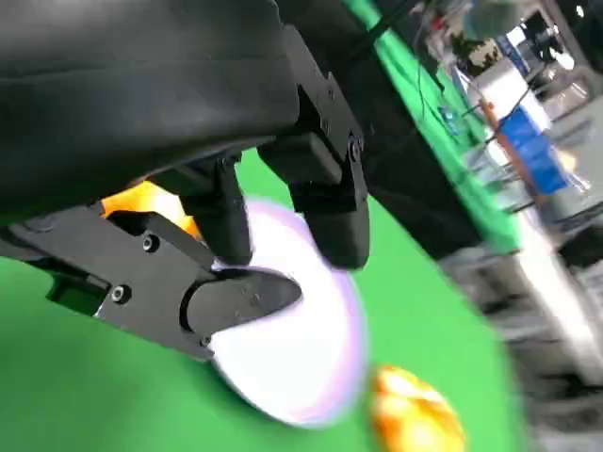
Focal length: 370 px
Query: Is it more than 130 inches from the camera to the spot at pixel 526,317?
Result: no
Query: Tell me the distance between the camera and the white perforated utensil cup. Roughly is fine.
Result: No white perforated utensil cup in view, so I can't say.
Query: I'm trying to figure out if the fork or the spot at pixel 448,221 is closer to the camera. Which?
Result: There isn't a fork in this view.
